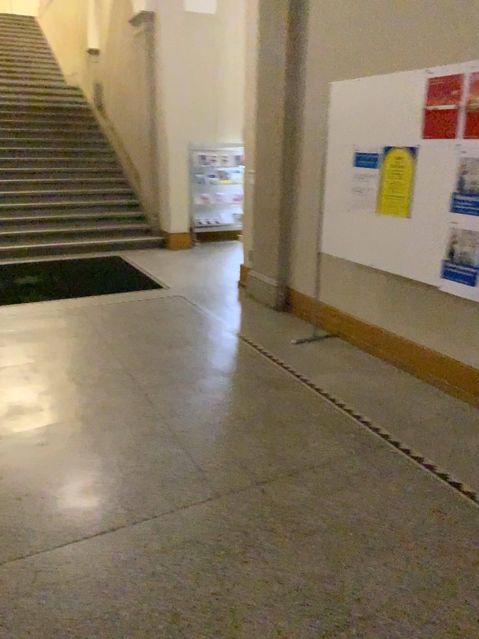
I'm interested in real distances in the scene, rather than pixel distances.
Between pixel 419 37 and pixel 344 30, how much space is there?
761 mm

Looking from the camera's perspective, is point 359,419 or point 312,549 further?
point 359,419

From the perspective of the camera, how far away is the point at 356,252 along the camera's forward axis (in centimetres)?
364

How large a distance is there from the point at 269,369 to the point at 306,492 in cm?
139

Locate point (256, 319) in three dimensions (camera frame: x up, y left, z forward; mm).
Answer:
(-63, -167, 4777)

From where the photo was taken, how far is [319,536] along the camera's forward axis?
84.6 inches

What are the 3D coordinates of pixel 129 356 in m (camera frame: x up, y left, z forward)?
(-0.33, 0.81, 3.92)

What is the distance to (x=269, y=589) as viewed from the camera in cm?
189

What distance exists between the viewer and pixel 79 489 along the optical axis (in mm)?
2418

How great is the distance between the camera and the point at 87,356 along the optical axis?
3.92 m

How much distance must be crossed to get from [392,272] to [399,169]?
0.63 m

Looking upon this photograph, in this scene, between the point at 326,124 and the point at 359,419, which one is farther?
the point at 326,124

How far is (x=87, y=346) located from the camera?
4102 mm

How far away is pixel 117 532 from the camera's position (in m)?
2.16

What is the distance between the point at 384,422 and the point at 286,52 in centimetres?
328

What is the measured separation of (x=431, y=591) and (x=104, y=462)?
156cm

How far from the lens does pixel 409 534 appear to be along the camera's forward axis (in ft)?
7.11

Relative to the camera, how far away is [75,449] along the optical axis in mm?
2730

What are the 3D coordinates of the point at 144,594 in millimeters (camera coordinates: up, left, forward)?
(-990, 330, 1860)

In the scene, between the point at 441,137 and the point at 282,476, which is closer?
the point at 282,476

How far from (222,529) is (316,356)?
79.0 inches

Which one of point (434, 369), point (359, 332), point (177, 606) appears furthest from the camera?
point (359, 332)

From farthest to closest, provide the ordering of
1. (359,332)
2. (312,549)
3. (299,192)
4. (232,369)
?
(299,192) > (359,332) > (232,369) > (312,549)
